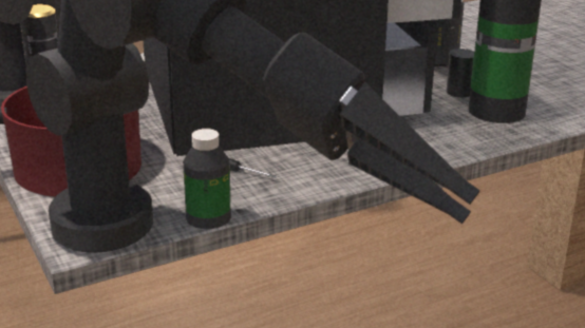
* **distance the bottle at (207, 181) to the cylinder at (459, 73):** 55cm
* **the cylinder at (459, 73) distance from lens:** 138cm
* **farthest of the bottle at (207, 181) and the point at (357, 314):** the point at (357, 314)
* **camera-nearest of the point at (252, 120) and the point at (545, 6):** the point at (252, 120)
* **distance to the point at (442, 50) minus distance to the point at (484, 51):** 22cm
